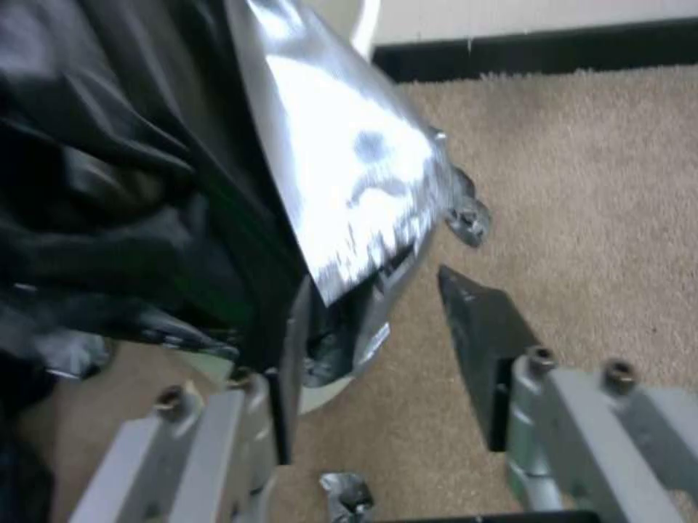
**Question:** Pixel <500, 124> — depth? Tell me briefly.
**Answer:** Close to 51.0 centimeters.

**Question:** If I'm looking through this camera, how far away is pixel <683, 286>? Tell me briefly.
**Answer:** 36.0 centimeters.

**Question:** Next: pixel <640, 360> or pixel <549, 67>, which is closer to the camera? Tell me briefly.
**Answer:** Pixel <640, 360> sits closer.

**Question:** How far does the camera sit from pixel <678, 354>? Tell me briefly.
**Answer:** Depth: 33.4 centimeters.

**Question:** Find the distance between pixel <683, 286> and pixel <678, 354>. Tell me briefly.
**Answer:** It comes to 6.1 centimeters.

